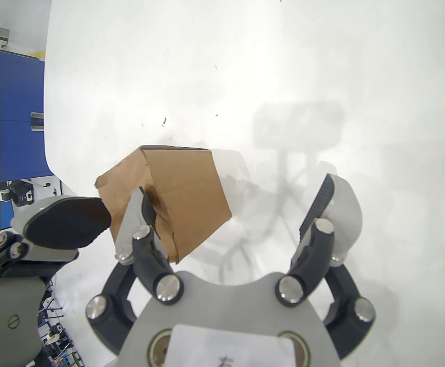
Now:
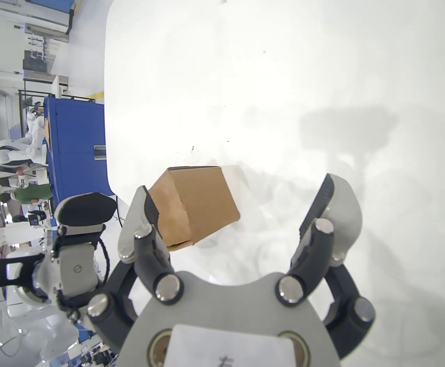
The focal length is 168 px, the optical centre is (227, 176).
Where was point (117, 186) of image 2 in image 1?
[58, 165]
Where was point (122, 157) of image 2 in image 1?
[66, 127]
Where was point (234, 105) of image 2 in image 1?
[229, 67]
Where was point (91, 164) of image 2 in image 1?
[28, 135]
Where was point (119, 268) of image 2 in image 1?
on the gripper
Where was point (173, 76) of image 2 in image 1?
[143, 21]
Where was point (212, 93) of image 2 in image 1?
[199, 48]
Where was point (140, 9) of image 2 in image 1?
out of view
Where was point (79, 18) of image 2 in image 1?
out of view
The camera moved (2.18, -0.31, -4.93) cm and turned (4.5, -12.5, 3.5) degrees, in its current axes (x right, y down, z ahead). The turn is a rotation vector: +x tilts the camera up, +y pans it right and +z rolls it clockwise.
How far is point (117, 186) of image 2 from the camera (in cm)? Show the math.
Match in image 1: (58, 165)
Lens distortion: too large to triangulate
Estimated depth ≈ 53.1 cm
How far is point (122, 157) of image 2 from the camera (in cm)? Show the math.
Match in image 1: (66, 127)
Lens distortion: too large to triangulate
Estimated depth ≈ 47.9 cm
